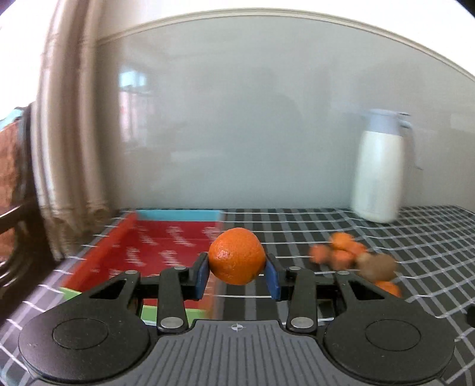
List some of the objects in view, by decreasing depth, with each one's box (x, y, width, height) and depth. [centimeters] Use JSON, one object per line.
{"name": "white thermos jug", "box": [352, 109, 60, 114], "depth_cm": 42.3}
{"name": "red box", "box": [63, 210, 159, 100], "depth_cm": 37.5}
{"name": "brown round fruit", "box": [357, 254, 40, 28], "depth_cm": 24.1}

